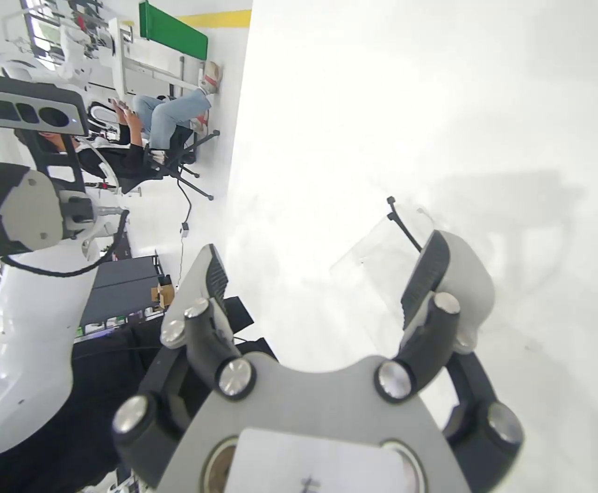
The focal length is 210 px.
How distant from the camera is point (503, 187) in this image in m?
0.134

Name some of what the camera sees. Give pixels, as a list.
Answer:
- zip tie (403, 227)

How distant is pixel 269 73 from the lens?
295 millimetres

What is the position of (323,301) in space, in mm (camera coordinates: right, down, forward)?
(9, 89, 262)

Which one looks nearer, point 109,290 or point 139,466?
point 139,466

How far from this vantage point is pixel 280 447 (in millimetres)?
46

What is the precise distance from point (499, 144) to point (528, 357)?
139mm

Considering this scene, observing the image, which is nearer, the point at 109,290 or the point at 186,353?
the point at 186,353

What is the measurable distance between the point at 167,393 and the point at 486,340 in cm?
19.0

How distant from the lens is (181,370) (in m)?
0.074

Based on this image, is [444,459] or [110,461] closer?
[444,459]

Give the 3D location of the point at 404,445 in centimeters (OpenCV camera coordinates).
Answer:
(2.0, 4.9, 4.8)

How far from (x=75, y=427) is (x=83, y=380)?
97 mm

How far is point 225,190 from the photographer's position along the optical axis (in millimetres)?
2022

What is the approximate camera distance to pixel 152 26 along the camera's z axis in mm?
1669

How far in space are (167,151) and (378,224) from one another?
2.216 meters

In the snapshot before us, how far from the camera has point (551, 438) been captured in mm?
129

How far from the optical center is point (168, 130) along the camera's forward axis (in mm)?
1669
